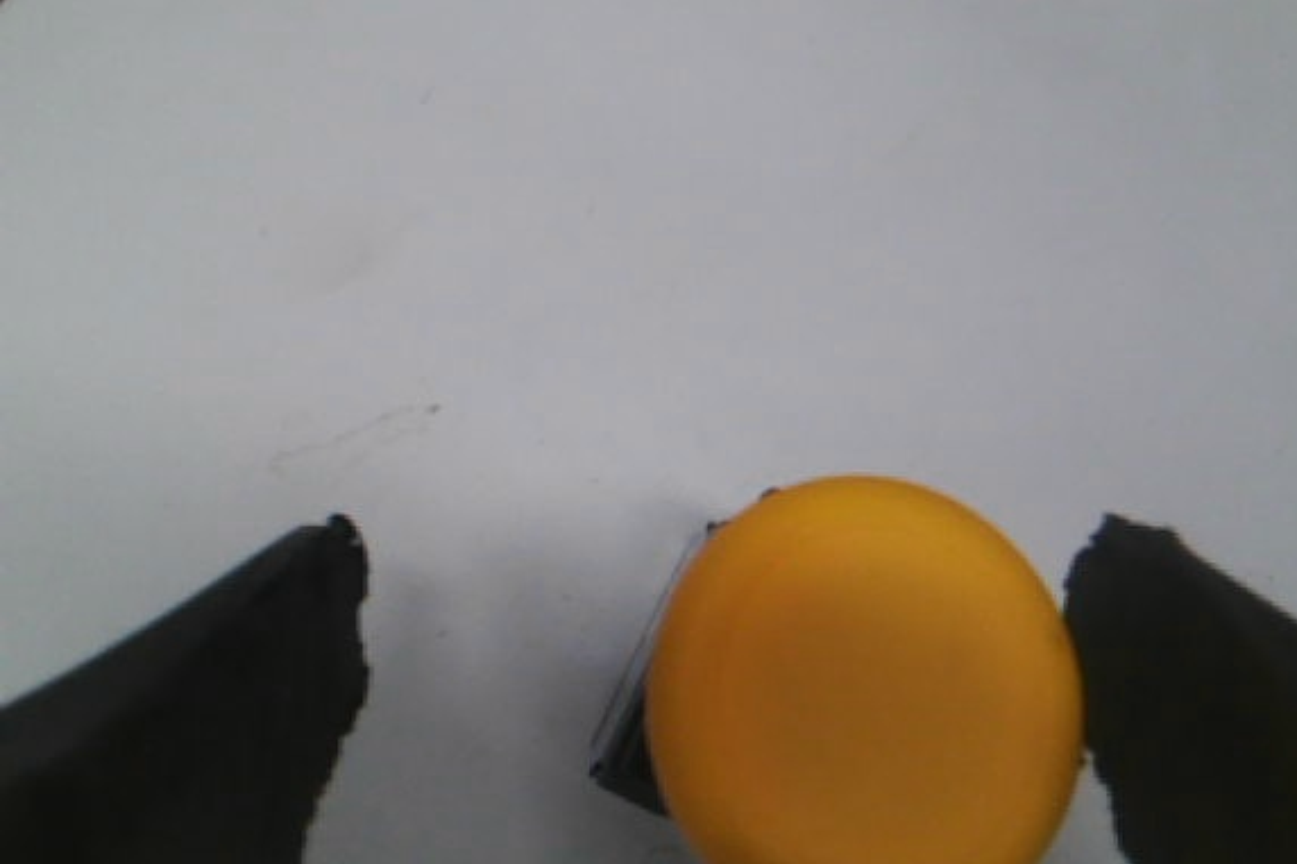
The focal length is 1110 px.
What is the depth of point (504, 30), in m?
0.191
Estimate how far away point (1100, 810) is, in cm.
16.9
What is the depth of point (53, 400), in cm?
16.2
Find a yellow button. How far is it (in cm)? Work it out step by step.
Pixel: (865, 710)
Opposite edges: (647, 707), (1080, 707)
Size in the image = 1080 - 647 = 433 px
Real size ≈ 3.8 cm
Distance from the camera = focal length × real size / size in the image = 1110 × 3.8 / 433 = 9.7 cm
